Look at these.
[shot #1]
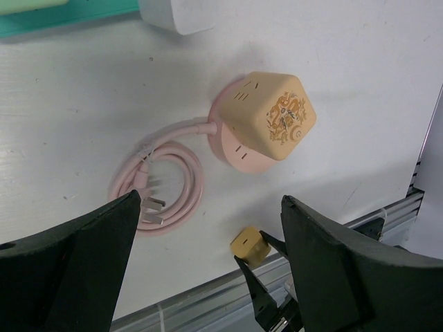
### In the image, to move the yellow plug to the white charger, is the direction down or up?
Up.

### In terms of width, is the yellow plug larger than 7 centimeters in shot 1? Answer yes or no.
No.

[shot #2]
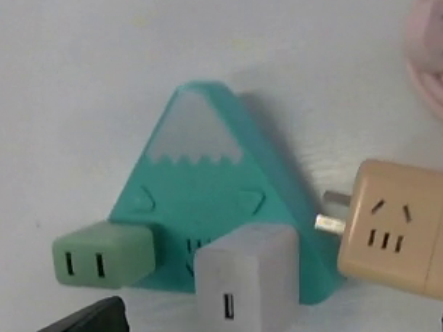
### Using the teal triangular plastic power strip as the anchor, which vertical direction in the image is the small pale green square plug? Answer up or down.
Down.

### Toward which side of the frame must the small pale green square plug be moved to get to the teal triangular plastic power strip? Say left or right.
Right.

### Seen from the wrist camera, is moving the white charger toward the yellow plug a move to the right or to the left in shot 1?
Right.

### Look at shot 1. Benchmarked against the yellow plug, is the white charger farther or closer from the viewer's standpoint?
Closer.

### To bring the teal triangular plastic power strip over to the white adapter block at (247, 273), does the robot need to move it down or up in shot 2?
Down.

